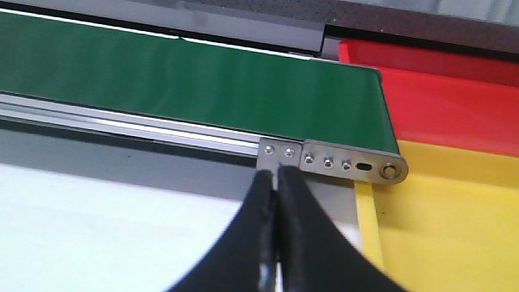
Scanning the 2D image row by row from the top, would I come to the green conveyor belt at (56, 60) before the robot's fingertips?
yes
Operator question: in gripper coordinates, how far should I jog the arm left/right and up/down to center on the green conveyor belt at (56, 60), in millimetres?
left by 201 mm, down by 44 mm
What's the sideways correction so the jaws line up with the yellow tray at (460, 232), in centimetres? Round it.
right by 15 cm
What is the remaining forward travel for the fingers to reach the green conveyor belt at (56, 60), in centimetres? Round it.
27 cm
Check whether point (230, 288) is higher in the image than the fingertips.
no
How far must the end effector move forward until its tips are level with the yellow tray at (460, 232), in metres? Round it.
0.19 m
